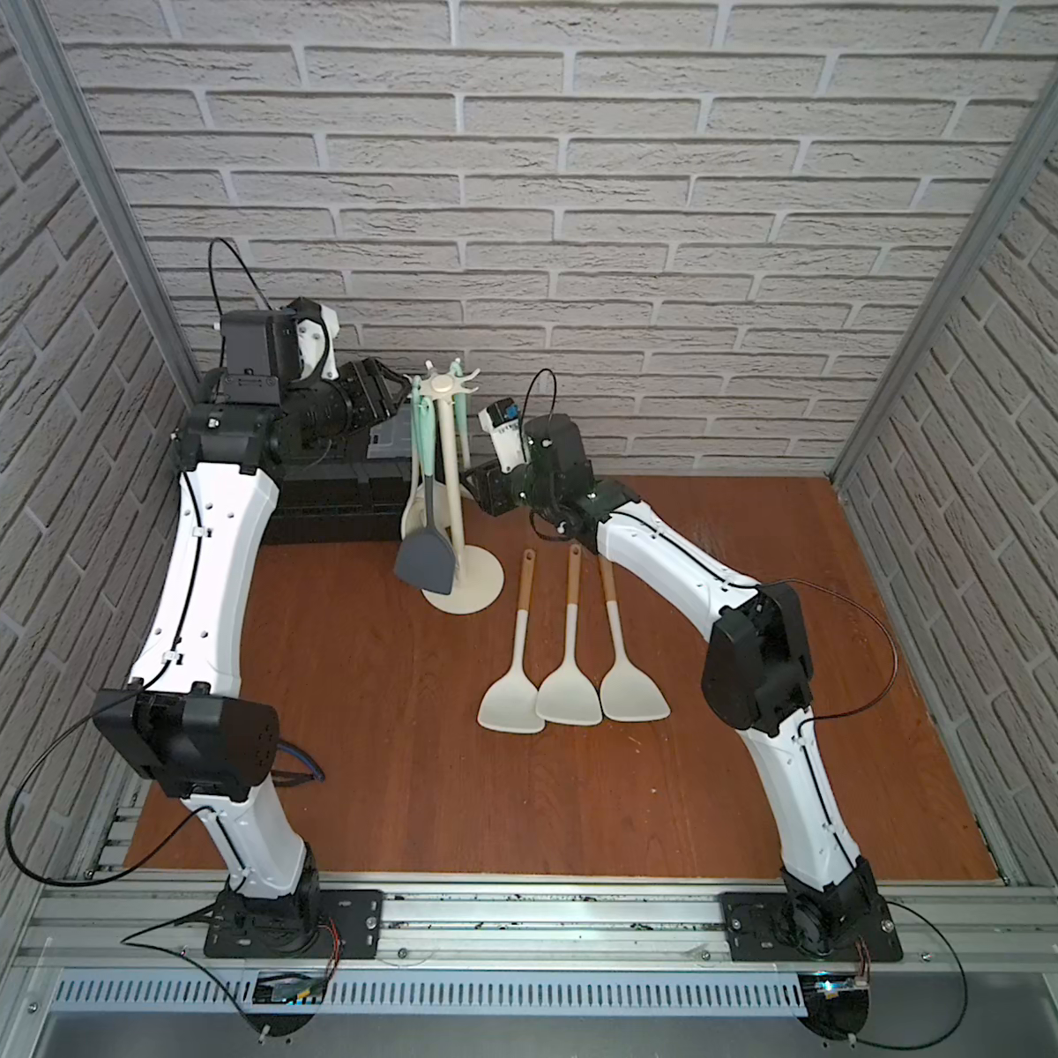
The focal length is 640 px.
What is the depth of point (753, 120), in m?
0.800
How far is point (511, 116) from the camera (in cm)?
79.6
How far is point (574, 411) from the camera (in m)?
1.142
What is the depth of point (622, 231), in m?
0.912
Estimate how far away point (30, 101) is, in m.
0.737
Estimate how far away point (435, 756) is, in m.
0.887
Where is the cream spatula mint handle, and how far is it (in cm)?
(460, 403), 83.0 cm
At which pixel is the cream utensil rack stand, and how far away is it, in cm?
(479, 582), 106.6 cm
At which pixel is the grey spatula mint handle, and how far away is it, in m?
(426, 559), 0.916 m
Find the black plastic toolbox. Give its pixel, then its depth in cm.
(334, 502), 102.6 cm
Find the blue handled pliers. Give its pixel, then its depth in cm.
(281, 778), 86.8 cm
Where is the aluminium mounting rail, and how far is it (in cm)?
(143, 927), 62.4 cm
